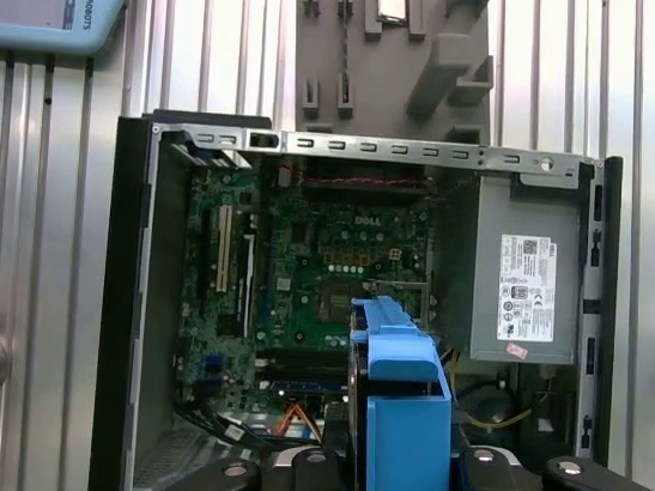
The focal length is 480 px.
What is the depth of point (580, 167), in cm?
34.6
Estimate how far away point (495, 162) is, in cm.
34.1
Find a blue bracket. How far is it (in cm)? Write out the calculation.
Pixel: (406, 425)
Edge pixels: (368, 405), (450, 397)
Apparent span = sqrt((450 - 368)^2 + (405 - 397)^2) = 82 px
Physical span: about 2.1 cm
Depth = focal length * physical span / apparent span = 480 * 2.1 / 82 = 12.3 cm
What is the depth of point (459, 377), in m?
0.50
